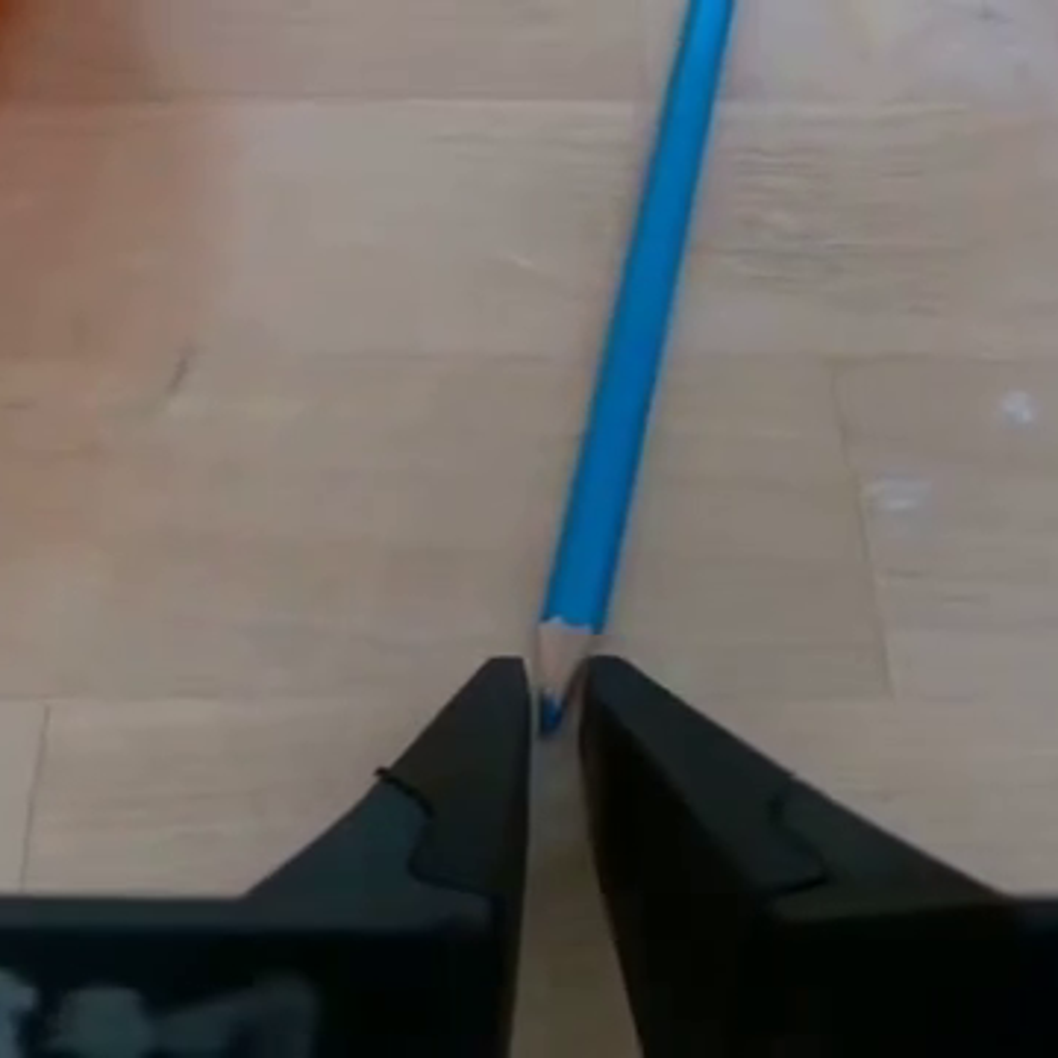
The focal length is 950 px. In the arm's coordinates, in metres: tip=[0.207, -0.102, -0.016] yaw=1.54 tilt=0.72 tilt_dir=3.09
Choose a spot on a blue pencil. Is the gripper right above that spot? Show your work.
Blue pencil: at (633, 327)
Spot straight below the gripper: (549, 698)
Error right in the picture ~ 0.012 m
Error up in the picture ~ 0.050 m
Picture right, in the arm's axes = (cos(yaw), sin(yaw)) = (cos(1.54), sin(1.54)) = (0.031, 1.000)
Picture up, in the arm's axes = (-sin(yaw), cos(yaw)) = (-1.000, 0.031)
Move = error right * picture right + error up * picture up = 0.012 * (0.031, 1.000) + 0.050 * (-1.000, 0.031) = (-0.050, 0.014) m
Goal = tip + move = (0.207, -0.102) + (-0.050, 0.014) = (0.157, -0.088) m
Length of the move = sqrt((-0.050)**2 + 0.014**2) = 0.052 m
Lined up (within 0.02 m)? 0.052 >= 0.02, so no
